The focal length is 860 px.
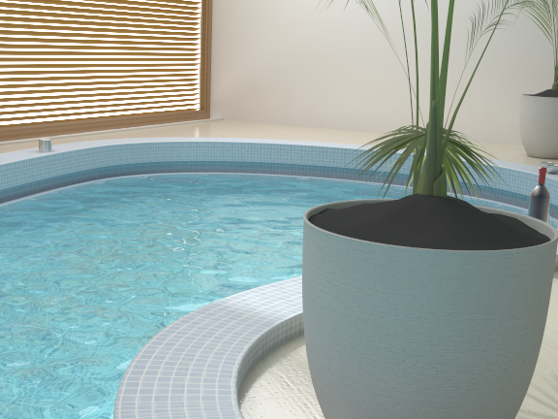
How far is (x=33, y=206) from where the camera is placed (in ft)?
22.5

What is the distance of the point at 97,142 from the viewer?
8.41 m

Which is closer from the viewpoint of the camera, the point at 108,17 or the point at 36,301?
the point at 36,301

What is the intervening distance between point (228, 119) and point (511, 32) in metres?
4.05

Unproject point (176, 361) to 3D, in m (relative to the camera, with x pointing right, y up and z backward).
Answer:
(-0.33, -0.49, -2.75)

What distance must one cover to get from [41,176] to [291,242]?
2581mm

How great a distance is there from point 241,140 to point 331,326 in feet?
23.0

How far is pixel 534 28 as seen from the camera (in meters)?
10.1

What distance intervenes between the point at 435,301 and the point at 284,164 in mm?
7085

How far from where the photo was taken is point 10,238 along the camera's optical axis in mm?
5757

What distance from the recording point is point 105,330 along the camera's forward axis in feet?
13.2

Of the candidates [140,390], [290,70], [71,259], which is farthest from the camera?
[290,70]

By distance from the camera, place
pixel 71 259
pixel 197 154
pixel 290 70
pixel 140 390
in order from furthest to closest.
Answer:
pixel 290 70 → pixel 197 154 → pixel 71 259 → pixel 140 390

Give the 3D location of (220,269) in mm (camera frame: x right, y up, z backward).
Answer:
(-356, -361, -5190)

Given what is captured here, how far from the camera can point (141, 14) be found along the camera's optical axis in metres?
11.0

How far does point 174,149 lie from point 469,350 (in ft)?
22.8

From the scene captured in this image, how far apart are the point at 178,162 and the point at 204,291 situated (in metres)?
4.33

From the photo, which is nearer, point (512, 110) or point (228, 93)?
point (512, 110)

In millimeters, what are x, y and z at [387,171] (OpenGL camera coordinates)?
(1084, 380, -8596)

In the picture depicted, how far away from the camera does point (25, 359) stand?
3.61 metres

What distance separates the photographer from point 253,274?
200 inches

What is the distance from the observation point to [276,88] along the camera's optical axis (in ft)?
38.5
